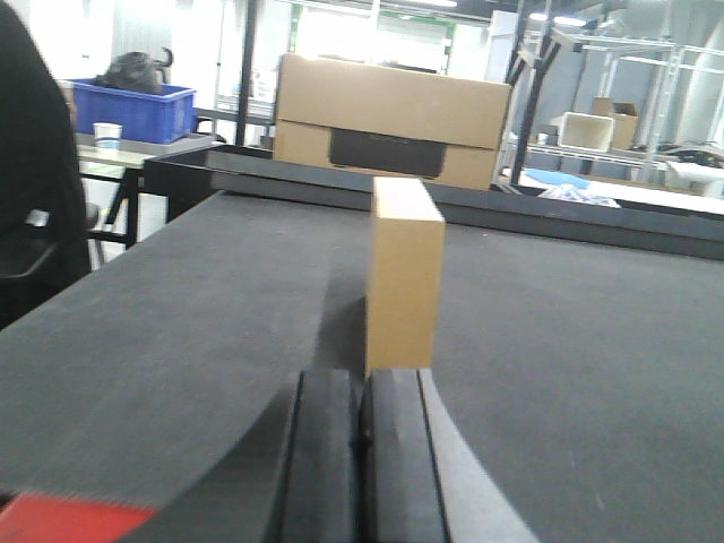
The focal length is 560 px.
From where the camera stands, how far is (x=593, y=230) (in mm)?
1105

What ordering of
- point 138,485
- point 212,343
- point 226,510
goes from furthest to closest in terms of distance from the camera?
point 212,343 → point 138,485 → point 226,510

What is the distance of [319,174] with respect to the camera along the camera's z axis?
1.081m

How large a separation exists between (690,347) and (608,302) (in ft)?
0.440

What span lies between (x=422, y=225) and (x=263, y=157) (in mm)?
811

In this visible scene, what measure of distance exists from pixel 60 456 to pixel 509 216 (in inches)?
36.39

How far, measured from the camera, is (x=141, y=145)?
1.701 meters

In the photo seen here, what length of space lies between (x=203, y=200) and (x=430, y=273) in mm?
777

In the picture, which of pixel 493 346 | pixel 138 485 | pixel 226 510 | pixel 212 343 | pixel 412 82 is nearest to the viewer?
pixel 226 510

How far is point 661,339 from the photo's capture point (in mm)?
669

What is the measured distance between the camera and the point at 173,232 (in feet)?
2.748

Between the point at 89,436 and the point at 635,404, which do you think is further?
the point at 635,404

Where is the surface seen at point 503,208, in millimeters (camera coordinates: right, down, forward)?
(297, -81, 1101)

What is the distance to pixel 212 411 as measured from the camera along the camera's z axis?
40.3cm

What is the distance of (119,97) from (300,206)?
0.923m

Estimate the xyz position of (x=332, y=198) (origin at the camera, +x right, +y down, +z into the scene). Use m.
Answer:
(-0.041, -0.101, 1.097)

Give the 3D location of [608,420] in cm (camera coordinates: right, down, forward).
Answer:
(21.3, 14.2, 47.1)

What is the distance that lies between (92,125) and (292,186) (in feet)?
3.168

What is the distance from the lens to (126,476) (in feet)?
1.089

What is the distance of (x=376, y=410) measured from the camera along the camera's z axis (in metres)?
0.100

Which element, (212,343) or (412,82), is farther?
(412,82)

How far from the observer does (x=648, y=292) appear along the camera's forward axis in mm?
855

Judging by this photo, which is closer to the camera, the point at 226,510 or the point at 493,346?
the point at 226,510
